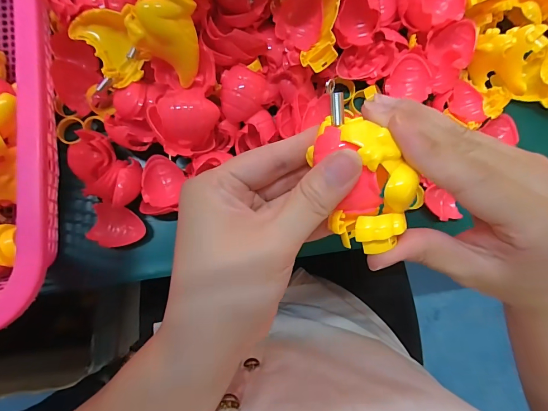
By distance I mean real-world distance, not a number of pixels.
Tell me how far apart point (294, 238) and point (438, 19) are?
0.915 feet

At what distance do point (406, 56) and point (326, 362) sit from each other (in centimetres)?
27.6

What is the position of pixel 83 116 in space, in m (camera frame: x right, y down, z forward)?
(-0.169, -0.079, 0.288)

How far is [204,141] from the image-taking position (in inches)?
10.62

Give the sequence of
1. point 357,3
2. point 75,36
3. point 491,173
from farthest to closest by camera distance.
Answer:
point 357,3 → point 75,36 → point 491,173

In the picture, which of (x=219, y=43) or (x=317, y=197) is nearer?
(x=317, y=197)

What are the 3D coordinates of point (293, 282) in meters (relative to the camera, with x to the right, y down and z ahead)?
(0.028, 0.108, 0.457)

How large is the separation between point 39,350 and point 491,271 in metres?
0.977

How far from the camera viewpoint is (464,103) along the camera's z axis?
31.3 centimetres

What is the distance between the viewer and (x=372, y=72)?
0.305 m

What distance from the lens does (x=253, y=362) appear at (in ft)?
0.896

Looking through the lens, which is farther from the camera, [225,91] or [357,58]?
[357,58]

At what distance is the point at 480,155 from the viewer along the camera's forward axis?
147 millimetres

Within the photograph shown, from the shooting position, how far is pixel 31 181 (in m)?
0.205

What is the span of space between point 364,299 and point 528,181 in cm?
36.0

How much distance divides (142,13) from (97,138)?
10.5cm

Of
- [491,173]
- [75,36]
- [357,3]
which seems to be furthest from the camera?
[357,3]

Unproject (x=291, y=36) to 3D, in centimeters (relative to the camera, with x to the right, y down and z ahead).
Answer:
(1.5, -14.0, 26.8)

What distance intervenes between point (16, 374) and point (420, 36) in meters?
0.984

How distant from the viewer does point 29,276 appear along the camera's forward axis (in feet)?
0.653

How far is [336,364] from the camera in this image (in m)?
0.251

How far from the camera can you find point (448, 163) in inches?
5.51

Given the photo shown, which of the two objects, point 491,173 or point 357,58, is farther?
point 357,58
